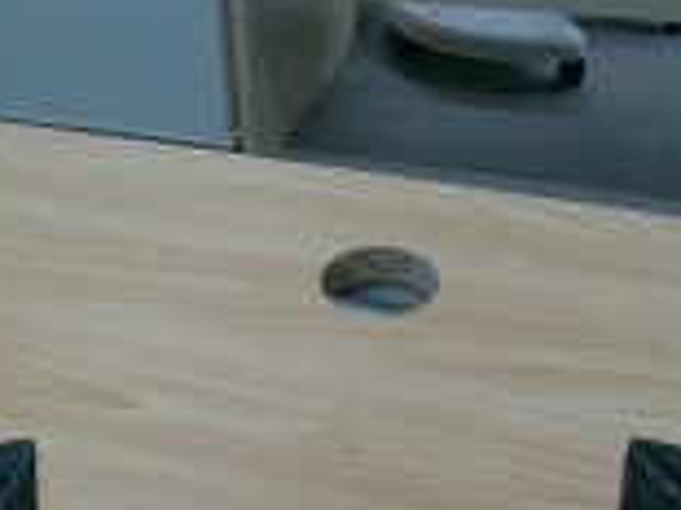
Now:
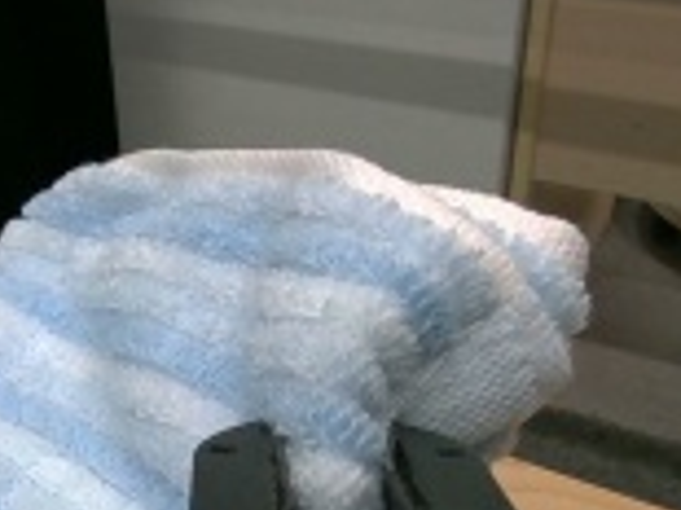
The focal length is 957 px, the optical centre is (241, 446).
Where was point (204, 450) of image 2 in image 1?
out of view
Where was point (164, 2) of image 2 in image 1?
out of view
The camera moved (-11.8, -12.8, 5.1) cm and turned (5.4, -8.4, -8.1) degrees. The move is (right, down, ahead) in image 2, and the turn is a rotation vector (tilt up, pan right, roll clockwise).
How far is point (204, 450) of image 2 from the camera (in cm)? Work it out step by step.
Match in image 1: out of view, so can't triangulate
Depth: about 10.1 cm
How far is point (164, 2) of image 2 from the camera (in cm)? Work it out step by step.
Match in image 1: out of view, so can't triangulate
Depth: about 144.0 cm
